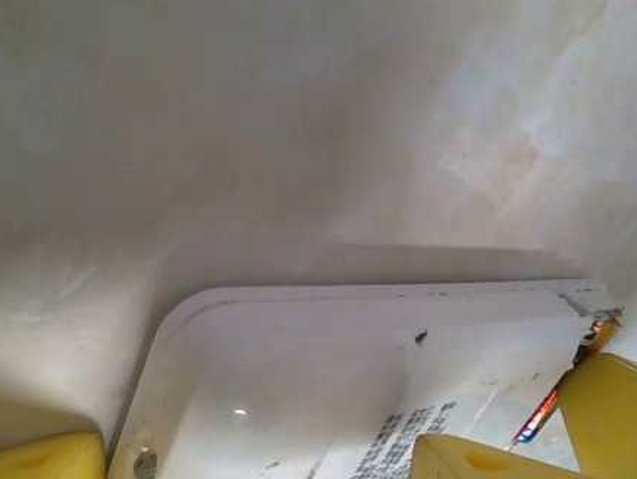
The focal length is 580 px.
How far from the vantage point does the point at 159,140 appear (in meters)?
0.07

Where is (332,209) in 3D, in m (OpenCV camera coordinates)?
(0.002, -0.004, 0.087)

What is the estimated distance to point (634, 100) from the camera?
0.391 ft

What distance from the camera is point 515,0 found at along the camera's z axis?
8.5 cm

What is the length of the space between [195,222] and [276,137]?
1.5 cm

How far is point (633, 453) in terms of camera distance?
128 mm

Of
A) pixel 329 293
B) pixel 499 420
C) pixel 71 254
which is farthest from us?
pixel 499 420

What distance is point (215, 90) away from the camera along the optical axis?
6.5 centimetres

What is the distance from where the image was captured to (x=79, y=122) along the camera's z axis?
2.29 inches

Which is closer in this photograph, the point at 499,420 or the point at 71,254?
the point at 71,254

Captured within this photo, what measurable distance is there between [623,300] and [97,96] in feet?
0.56

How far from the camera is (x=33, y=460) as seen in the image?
74mm

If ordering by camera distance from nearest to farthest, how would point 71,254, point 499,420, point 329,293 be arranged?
point 71,254 → point 329,293 → point 499,420

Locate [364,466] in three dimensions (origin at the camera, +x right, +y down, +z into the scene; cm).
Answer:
(0.8, 3.9, 10.1)

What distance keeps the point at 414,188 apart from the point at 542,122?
1.11 inches

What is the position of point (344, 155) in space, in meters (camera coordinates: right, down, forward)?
(0.003, -0.012, 0.083)

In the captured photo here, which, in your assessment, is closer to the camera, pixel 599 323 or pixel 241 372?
pixel 241 372

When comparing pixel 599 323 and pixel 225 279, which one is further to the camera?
pixel 599 323

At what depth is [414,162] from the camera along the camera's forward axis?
92 millimetres

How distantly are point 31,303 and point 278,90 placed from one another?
4.0cm

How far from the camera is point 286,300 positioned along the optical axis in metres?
0.09

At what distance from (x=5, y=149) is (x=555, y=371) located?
116mm
